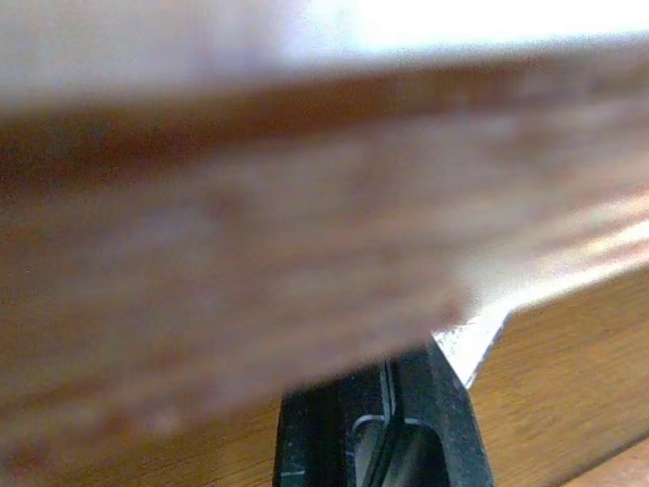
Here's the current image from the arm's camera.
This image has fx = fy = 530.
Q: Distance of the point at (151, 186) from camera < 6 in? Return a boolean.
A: true
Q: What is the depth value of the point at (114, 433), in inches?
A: 3.3 in
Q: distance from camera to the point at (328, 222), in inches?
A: 3.2 in
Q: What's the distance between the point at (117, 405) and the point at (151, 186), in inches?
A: 1.4 in
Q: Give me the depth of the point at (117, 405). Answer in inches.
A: 3.2 in
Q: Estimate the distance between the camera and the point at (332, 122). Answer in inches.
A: 3.0 in
